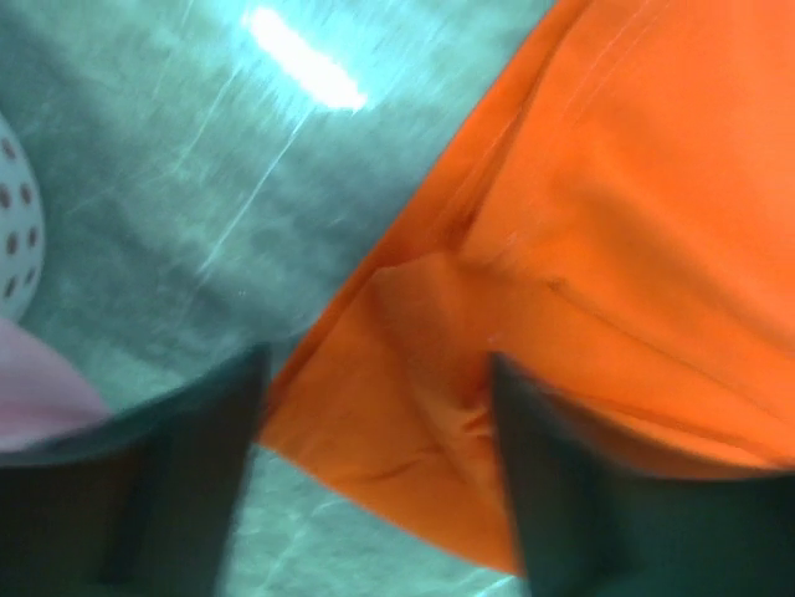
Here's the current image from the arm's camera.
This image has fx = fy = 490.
### how far till the fingertips are even with the orange cloth seen at (598, 233)
Use cm. Leave out the unit.
4.2

### left or right of the gripper, the orange cloth seen at (598, 233)?
right

